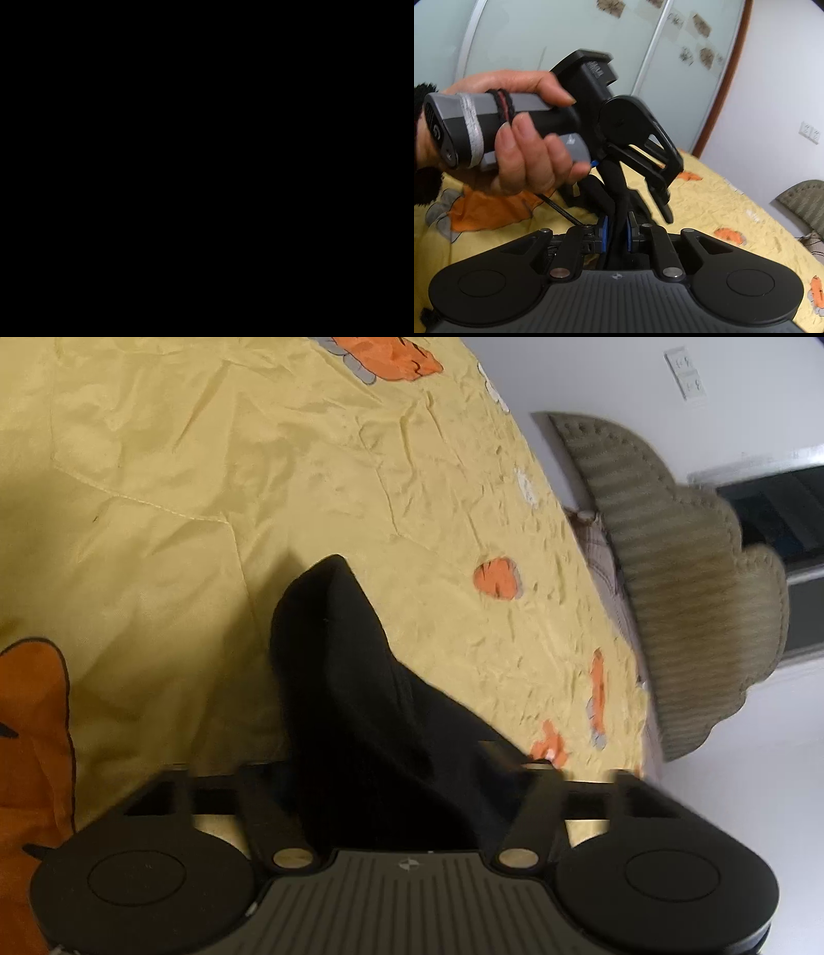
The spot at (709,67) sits 110.0 centimeters from the camera.
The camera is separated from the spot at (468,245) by 14.2 centimeters.
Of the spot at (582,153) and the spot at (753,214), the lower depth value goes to the spot at (582,153).
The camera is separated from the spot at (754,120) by 110.7 centimeters.
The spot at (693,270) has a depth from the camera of 6.3 centimeters.
